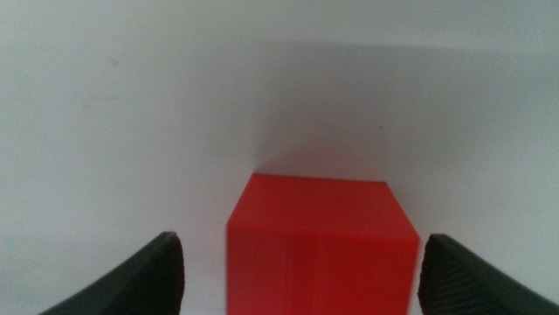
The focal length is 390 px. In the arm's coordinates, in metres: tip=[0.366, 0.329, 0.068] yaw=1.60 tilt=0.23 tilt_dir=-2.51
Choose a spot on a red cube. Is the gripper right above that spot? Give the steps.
Red cube: pixel (319, 242)
Spot straight below the gripper: (301, 263)
Offset right in the picture ≈ 0.005 m
Offset up in the picture ≈ 0.008 m
Picture right, in the arm's axes = (cos(yaw), sin(yaw)) = (cos(1.60), sin(1.60)) = (-0.029, 1.000)
Picture up, in the arm's axes = (-sin(yaw), cos(yaw)) = (-1.000, -0.029)
Move = offset right × picture right + offset up × picture up = 0.005 × (-0.029, 1.000) + 0.008 × (-1.000, -0.029) = (-0.008, 0.005) m
New position = tip + move = (0.366, 0.329) + (-0.008, 0.005) = (0.358, 0.334) m
Length of the move = √((-0.008)² + 0.005²) = 0.009 m
Lined up (within 0.02 m)? 0.009 < 0.02, so yes
